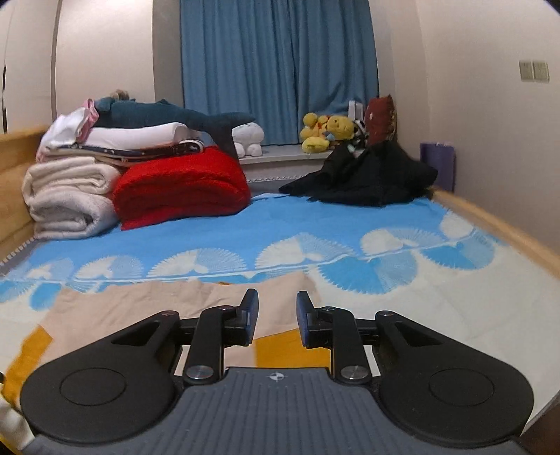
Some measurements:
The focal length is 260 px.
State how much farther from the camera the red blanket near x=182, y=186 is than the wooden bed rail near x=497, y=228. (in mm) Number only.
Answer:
310
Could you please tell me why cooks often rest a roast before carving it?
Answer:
Resting helps the meat keep more of its juices when it is cut.
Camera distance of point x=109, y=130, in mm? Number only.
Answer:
994
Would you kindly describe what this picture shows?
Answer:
A bedroom scene with folded bedding and soft toys on a patterned bed, seen past two black gripper fingers.
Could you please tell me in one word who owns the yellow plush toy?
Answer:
Unknown
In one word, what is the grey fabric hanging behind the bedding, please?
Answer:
Curtain
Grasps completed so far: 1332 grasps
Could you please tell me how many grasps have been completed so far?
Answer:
So far, 1332 grasps have been completed.
